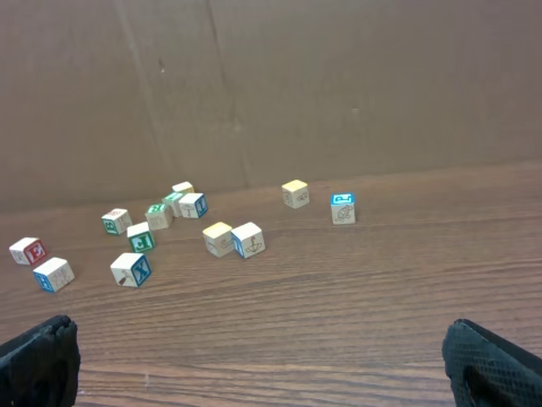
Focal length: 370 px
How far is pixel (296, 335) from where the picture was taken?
0.333 m
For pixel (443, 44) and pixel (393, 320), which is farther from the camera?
pixel (443, 44)
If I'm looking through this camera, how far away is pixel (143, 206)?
0.674 m
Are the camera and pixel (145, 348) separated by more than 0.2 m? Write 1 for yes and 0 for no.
1
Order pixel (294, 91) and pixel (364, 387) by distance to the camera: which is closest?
pixel (364, 387)
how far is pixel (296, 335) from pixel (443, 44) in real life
0.444 m
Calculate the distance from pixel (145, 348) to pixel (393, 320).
0.234 m
